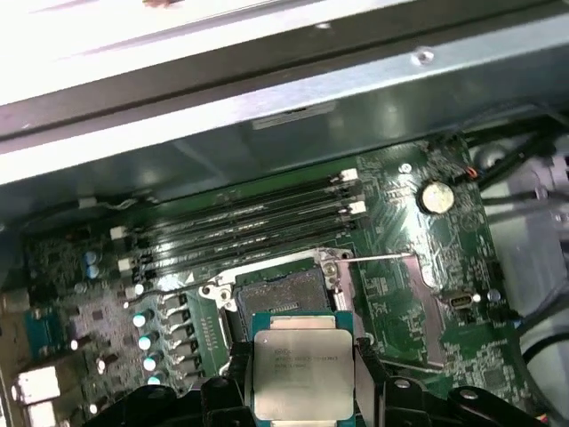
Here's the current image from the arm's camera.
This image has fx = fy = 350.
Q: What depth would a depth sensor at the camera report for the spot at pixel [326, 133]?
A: 166 millimetres
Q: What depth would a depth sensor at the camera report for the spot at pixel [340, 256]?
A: 229 millimetres
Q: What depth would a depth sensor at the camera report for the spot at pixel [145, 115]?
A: 84 millimetres
